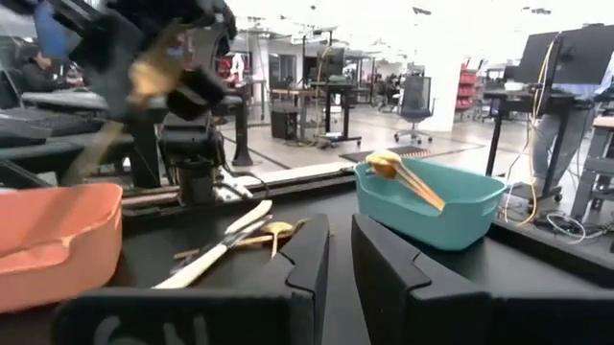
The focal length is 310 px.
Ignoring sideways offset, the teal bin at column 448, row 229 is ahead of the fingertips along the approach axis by 9.9 inches.
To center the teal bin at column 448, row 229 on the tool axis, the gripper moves 6.5 inches right and 6.0 inches down.
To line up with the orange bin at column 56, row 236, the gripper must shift left.
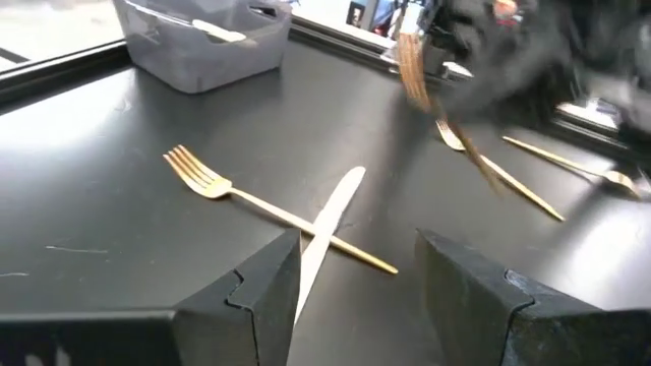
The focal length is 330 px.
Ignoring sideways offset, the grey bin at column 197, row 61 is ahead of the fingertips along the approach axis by 11.8 inches.
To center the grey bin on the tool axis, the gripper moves 6.3 inches left and 2.4 inches up.
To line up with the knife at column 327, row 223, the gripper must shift left.
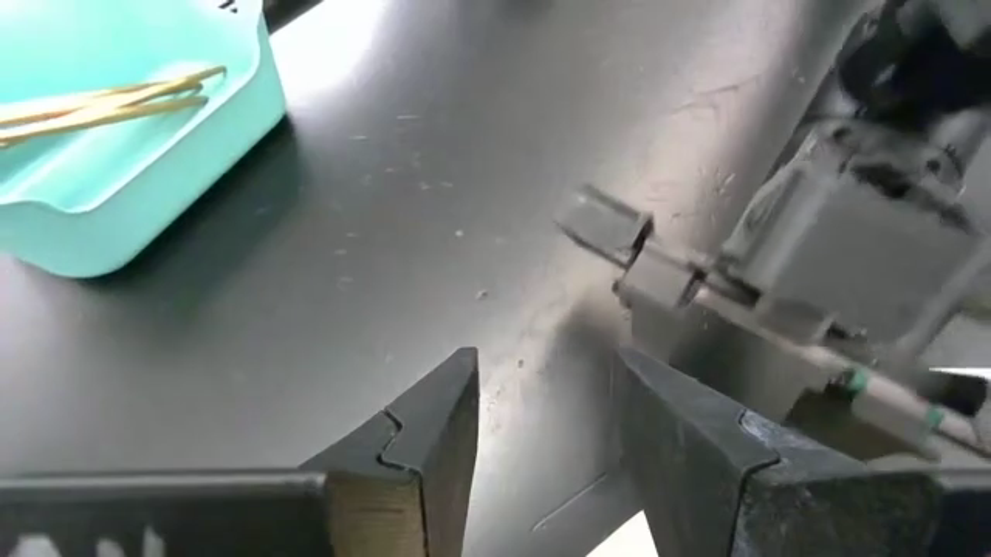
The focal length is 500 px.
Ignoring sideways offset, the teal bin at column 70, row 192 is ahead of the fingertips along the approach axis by 8.7 inches.
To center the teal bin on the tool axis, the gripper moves 11.3 inches left and 0.1 inches up.
